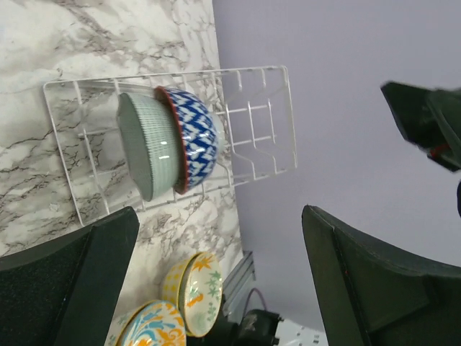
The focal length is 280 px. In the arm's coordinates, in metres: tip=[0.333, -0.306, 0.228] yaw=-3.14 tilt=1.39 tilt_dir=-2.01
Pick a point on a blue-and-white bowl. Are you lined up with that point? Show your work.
Blue-and-white bowl: pixel (196, 126)
Going straight down, the gripper lands: left of the picture
Gap right in the picture ≈ 0.079 m
Gap up in the picture ≈ 0.088 m
Picture right, in the arm's axes = (cos(yaw), sin(yaw)) = (cos(-3.14), sin(-3.14)) = (-1.000, -0.002)
Picture up, in the arm's axes = (-sin(yaw), cos(yaw)) = (0.002, -1.000)
Move = gap right × picture right + gap up × picture up = 0.079 × (-1.000, -0.002) + 0.088 × (0.002, -1.000) = (-0.079, -0.088) m
Target = tip + move = (0.333, -0.306) + (-0.079, -0.088) = (0.254, -0.394) m
Length of the move = √((-0.079)² + (-0.088)²) = 0.118 m
Lined up (within 0.02 m)? 0.118 ≥ 0.02, so no
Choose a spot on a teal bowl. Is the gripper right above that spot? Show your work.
Teal bowl: pixel (151, 140)
Going straight down, the gripper lands: left of the picture
Gap right in the picture ≈ 0.052 m
Gap up in the picture ≈ 0.069 m
Picture right, in the arm's axes = (cos(yaw), sin(yaw)) = (cos(-3.14), sin(-3.14)) = (-1.000, -0.002)
Picture up, in the arm's axes = (-sin(yaw), cos(yaw)) = (0.002, -1.000)
Move = gap right × picture right + gap up × picture up = 0.052 × (-1.000, -0.002) + 0.069 × (0.002, -1.000) = (-0.052, -0.069) m
Target = tip + move = (0.333, -0.306) + (-0.052, -0.069) = (0.281, -0.375) m
Length of the move = √((-0.052)² + (-0.069)²) = 0.086 m
Lined up (within 0.02 m)? 0.086 ≥ 0.02, so no
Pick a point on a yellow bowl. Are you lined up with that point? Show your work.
Yellow bowl: pixel (171, 281)
Going straight down, the gripper lands: left of the picture
Gap right in the picture ≈ 0.227 m
Gap up in the picture ≈ -0.073 m
Picture right, in the arm's axes = (cos(yaw), sin(yaw)) = (cos(-3.14), sin(-3.14)) = (-1.000, -0.002)
Picture up, in the arm's axes = (-sin(yaw), cos(yaw)) = (0.002, -1.000)
Move = gap right × picture right + gap up × picture up = 0.227 × (-1.000, -0.002) + (-0.073) × (0.002, -1.000) = (-0.227, 0.073) m
Target = tip + move = (0.333, -0.306) + (-0.227, 0.073) = (0.106, -0.233) m
Length of the move = √((-0.227)² + 0.073²) = 0.238 m
Lined up (within 0.02 m)? 0.238 ≥ 0.02, so no
